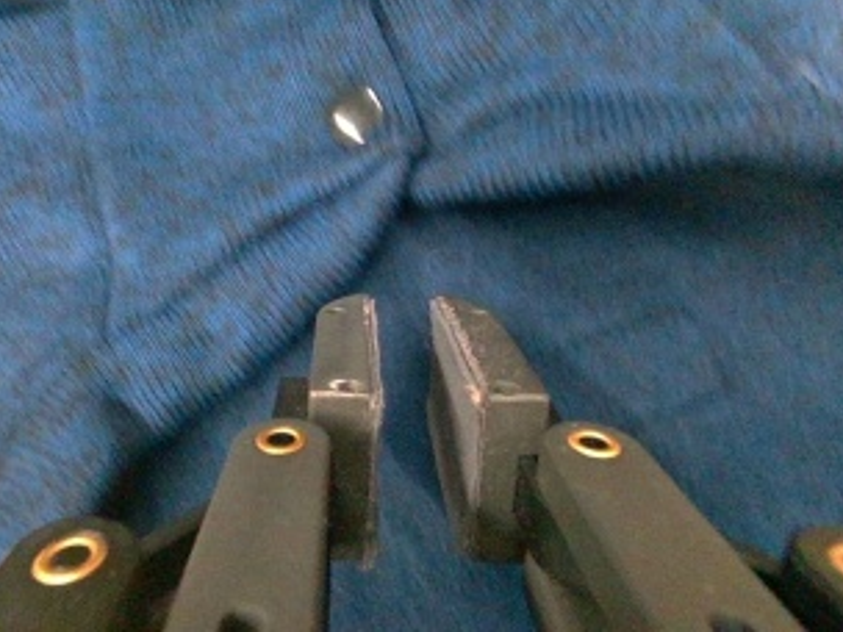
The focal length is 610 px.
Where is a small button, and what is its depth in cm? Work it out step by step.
Pixel: (356, 117)
Edges: (336, 136), (375, 97)
Size in pixels = sqrt((375 - 336)^2 + (136 - 97)^2) = 55 px
Physical size: about 1.0 cm
Depth = focal length * physical size / size in pixels = 610 * 1.0 / 55 = 11.1 cm
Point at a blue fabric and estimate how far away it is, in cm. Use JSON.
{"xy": [636, 173], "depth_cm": 9.2}
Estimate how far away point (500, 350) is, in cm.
7.9
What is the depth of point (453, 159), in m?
0.10
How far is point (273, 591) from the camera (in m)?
0.05
